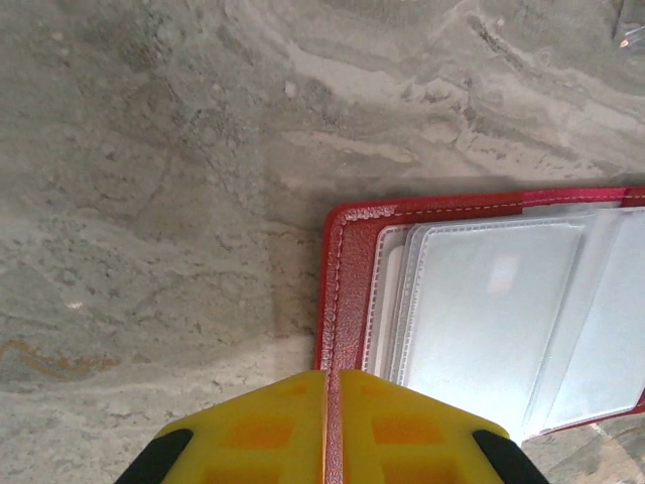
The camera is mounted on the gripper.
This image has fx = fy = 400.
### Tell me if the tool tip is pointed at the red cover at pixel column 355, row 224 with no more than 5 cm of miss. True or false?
True.

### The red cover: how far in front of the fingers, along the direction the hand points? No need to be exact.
Approx. 2 cm.

